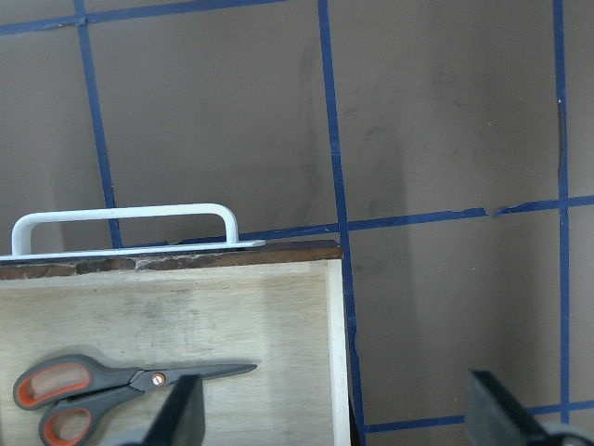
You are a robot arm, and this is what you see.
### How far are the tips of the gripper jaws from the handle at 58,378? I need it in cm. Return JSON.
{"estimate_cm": 30.9}

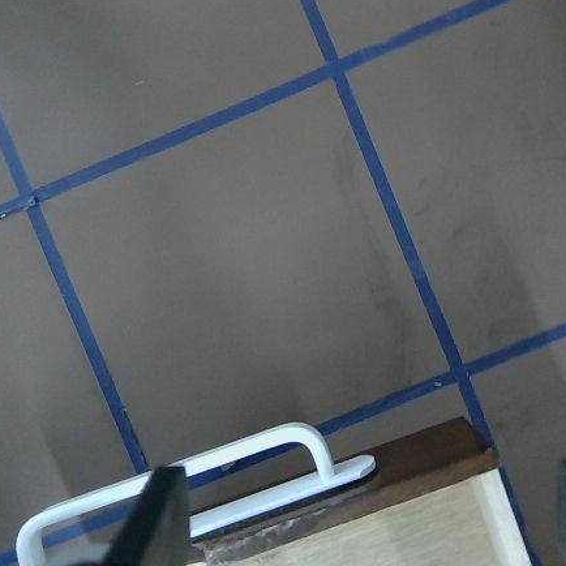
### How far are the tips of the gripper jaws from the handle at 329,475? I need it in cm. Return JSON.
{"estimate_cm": 15.3}

